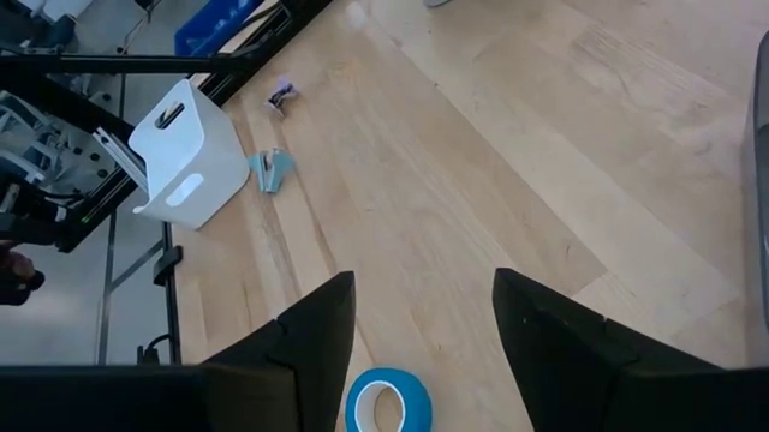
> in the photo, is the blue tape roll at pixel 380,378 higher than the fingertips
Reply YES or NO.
NO
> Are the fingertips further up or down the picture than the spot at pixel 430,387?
up
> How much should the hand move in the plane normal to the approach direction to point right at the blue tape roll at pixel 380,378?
left by 1.4 cm, down by 15.9 cm
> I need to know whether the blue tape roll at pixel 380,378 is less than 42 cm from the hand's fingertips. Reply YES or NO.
YES
